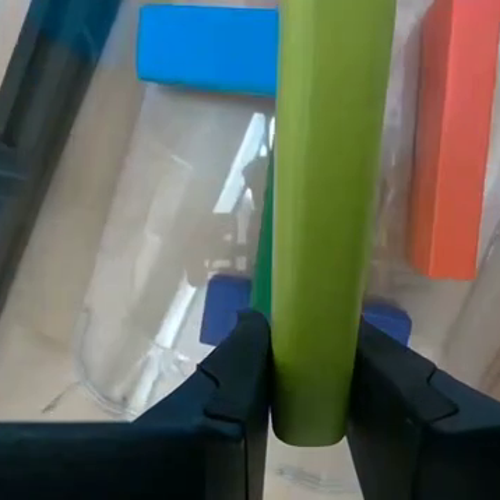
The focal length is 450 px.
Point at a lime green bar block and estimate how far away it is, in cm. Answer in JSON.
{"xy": [334, 30], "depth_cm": 5.5}
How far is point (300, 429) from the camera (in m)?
0.080
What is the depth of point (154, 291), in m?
0.187
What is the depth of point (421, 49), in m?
0.161
